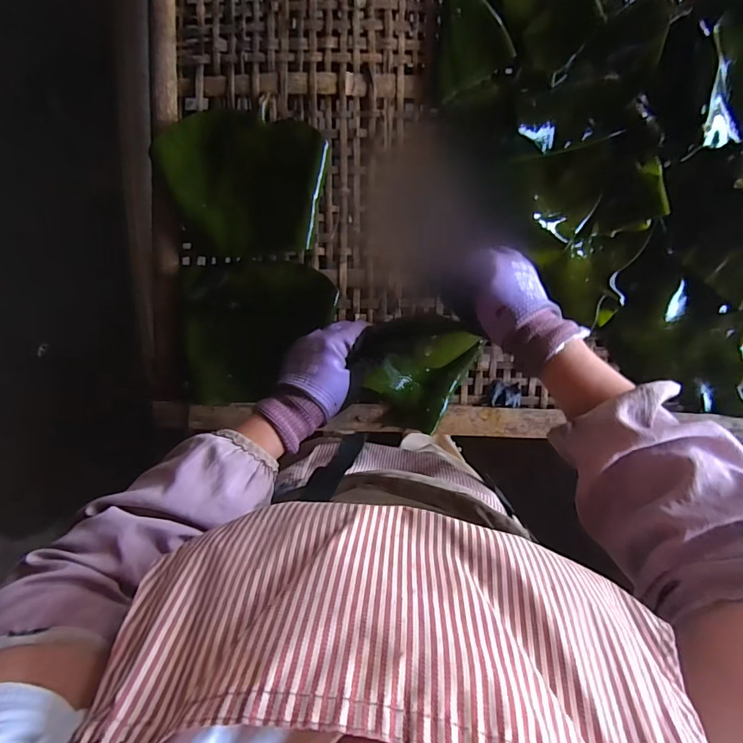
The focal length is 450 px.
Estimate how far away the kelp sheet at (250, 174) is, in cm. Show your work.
Endpoints: (151, 149), (328, 149)
Actual span ≈ 21.4 cm
Span in the image = 328 − 151 = 177 px
Distance from the camera = focal length × actual span ÷ span in the image = 450 × 21.4 ÷ 177 = 54.4 cm
